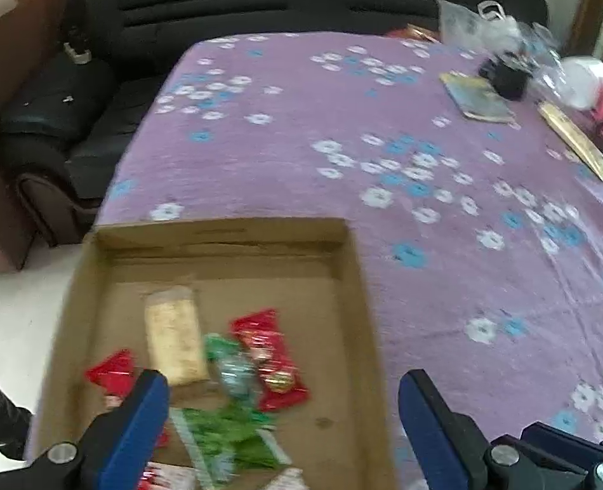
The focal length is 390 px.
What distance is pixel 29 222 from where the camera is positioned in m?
1.186

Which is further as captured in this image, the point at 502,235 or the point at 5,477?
the point at 502,235

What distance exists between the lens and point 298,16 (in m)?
1.207

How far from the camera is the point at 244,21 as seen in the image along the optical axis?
3.941 ft

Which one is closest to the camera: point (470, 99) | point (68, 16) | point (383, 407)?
point (383, 407)

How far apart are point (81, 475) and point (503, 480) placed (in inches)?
3.45

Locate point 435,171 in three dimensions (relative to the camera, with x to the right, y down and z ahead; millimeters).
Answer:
(136, -76, 379)

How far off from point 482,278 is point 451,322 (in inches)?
2.13

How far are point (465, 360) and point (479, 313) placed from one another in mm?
44

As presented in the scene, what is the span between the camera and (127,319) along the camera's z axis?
264 mm

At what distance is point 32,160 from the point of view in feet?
3.233

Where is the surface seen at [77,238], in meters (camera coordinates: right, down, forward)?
(-0.810, -0.035, 1.252)

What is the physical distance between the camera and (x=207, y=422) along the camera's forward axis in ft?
0.627

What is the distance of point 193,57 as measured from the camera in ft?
1.777

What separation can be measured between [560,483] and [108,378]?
240 millimetres

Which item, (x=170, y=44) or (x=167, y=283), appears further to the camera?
(x=170, y=44)

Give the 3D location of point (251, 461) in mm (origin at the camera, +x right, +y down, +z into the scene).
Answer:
(-28, 123, 198)

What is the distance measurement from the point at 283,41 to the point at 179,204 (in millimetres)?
383

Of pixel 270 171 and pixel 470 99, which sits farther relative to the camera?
pixel 470 99

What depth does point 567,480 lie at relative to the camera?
60mm

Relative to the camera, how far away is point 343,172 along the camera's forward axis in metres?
0.374

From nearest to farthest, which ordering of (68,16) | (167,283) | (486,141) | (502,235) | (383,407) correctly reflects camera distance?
1. (383,407)
2. (167,283)
3. (502,235)
4. (486,141)
5. (68,16)

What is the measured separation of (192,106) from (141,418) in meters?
0.431
